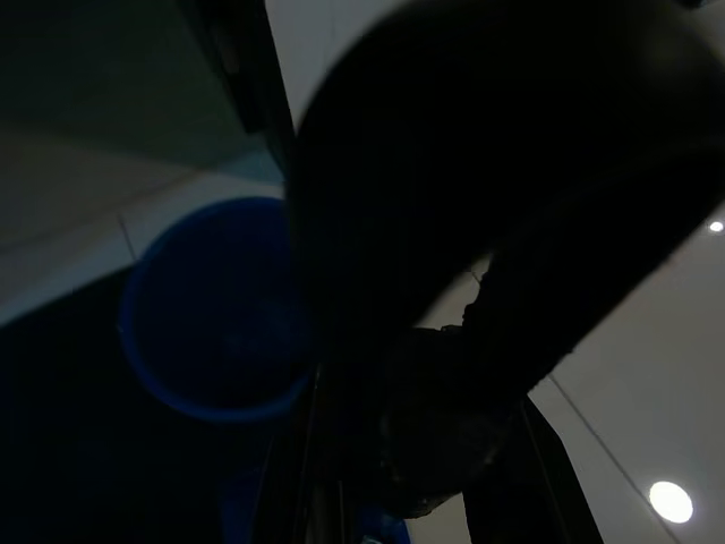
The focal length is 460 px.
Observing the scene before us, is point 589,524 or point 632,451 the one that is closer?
point 589,524

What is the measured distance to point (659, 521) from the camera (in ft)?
2.159

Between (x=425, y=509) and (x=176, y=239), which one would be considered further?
(x=176, y=239)

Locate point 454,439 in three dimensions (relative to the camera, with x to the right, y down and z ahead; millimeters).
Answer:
(13, 25, 66)

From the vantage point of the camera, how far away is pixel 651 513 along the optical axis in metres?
0.662

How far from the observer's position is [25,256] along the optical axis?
85.2 cm

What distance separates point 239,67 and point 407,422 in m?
0.880

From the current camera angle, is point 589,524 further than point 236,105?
No

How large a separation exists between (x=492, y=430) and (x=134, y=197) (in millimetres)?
964

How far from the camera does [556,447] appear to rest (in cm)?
7.2

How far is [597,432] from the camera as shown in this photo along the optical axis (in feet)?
2.328

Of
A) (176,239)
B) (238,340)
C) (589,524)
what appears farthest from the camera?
(238,340)

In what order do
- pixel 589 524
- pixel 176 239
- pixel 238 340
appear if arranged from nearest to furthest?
pixel 589 524
pixel 176 239
pixel 238 340

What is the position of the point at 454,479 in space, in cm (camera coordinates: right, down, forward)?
(1.3, 3.0, 6.6)

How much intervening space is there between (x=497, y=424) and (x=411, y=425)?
13 millimetres

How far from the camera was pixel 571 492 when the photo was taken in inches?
2.64

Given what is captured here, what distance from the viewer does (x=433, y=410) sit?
6.7 cm

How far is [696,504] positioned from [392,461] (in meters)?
0.832

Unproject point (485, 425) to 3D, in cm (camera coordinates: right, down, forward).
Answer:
(1.8, 2.3, 6.8)

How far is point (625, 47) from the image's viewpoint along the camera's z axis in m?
0.038

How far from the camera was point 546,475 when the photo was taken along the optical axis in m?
0.065
